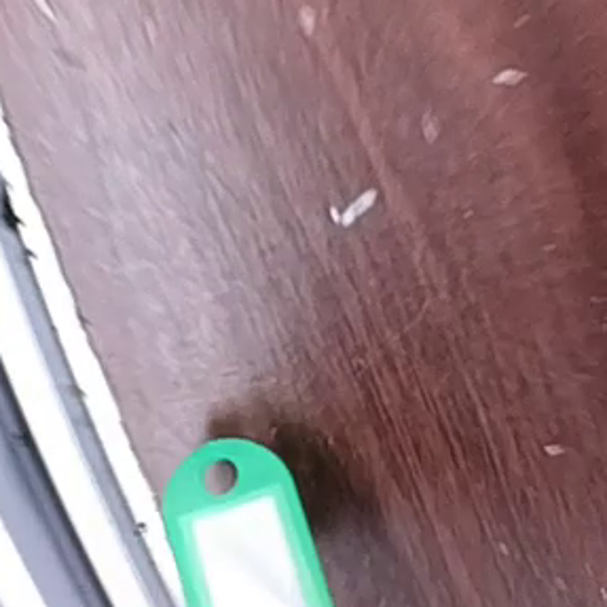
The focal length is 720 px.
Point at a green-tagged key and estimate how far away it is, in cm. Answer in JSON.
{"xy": [256, 589], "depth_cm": 10.0}
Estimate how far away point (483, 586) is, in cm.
12.8
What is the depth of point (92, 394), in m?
0.127
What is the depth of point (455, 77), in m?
0.109
